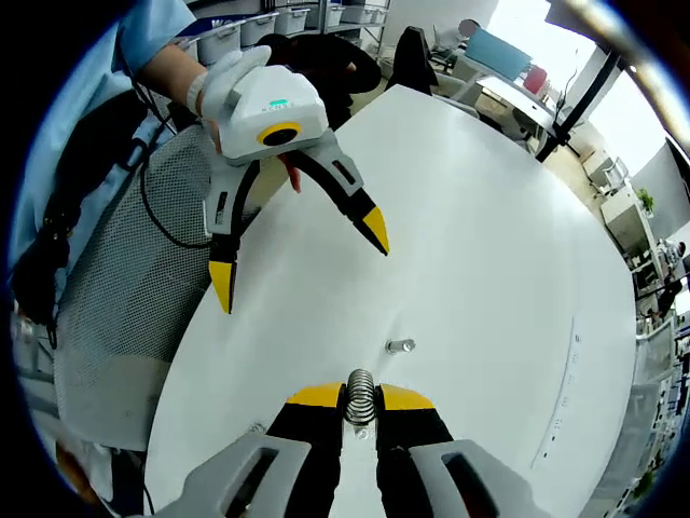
Of the point at <452, 119> and the point at <380, 283>, the one sitting further away is the point at <452, 119>.
Of the point at <391, 318> and the point at <280, 114>, the one sitting further away is the point at <391, 318>.
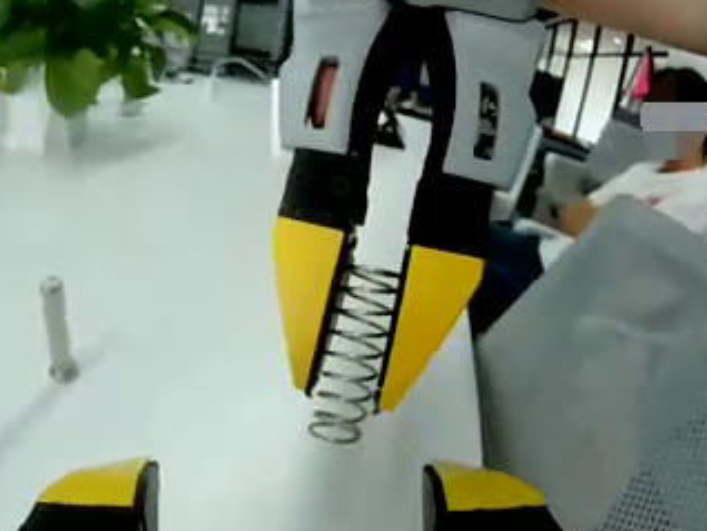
Of the point at <227, 492> and the point at <165, 85>, the one sitting further away is the point at <165, 85>.
Of the point at <136, 494> and the point at <510, 414>, the one sitting further away is the point at <510, 414>.
